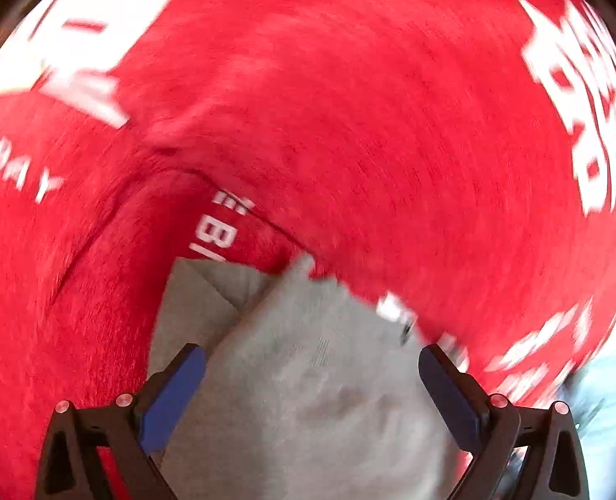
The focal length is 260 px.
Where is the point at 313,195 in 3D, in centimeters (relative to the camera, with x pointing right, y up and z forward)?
(0.4, 4.1, 19.2)

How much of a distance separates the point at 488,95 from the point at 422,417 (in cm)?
35.1

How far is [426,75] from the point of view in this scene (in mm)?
130

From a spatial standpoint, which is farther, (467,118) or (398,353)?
(398,353)

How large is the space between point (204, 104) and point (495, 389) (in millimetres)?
836

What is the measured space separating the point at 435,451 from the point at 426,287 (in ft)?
0.76

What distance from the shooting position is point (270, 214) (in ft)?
0.71

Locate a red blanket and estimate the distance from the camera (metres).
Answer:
(350, 133), 0.159 metres

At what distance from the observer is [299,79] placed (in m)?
0.14

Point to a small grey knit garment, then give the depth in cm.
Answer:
[309, 382], 19.4 cm

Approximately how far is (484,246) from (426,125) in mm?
127

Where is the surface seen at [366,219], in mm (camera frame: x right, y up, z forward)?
(46, 24, 200)

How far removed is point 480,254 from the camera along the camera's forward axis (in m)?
0.20

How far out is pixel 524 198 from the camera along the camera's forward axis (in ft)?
0.54

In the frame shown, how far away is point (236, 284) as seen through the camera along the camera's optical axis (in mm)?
201

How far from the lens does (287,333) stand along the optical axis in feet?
0.67

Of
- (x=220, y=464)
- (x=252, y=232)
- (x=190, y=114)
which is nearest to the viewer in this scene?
(x=220, y=464)

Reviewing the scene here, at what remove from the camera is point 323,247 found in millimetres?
232

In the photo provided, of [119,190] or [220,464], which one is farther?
[119,190]
